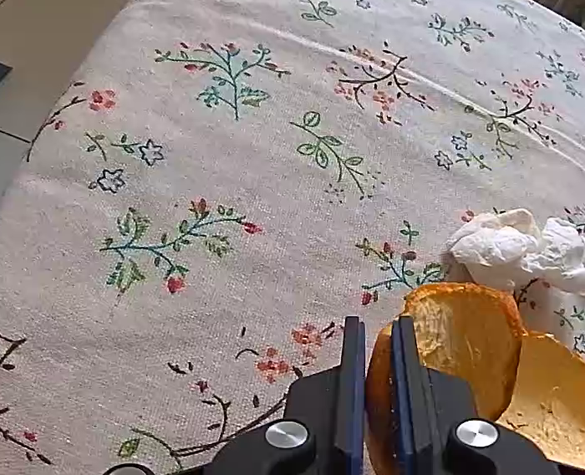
**How far into the scene is point (35, 143), counting from the camera, in centimetres?**
About 16.5 centimeters

**what is distance of point (526, 39) to the camera
(in centimetres)**
About 30.5 centimeters

**Estimate the distance between the camera and point (95, 431). (in centimetres)**
About 13.0 centimeters

**What's the camera's distance to point (236, 451), in centimetres?**
About 7.7 centimeters

**In this photo, does point (241, 286) lie less than 10 centimeters from the point the shot was taken from?**
No

